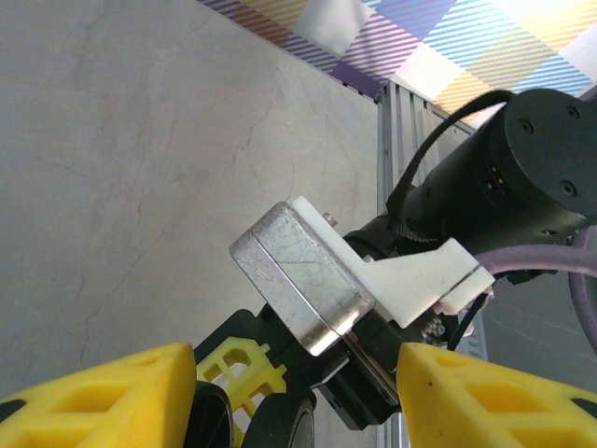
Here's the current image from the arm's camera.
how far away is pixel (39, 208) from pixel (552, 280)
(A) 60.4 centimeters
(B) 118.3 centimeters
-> A
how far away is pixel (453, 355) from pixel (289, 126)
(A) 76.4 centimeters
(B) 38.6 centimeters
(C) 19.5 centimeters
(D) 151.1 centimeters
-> B
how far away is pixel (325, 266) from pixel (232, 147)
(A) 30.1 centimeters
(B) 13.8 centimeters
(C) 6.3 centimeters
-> A
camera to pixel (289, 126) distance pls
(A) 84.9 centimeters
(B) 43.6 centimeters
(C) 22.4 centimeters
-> B
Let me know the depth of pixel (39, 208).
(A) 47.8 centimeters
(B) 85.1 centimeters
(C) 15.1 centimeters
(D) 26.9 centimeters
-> D
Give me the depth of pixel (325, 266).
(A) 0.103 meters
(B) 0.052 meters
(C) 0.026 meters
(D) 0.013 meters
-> A
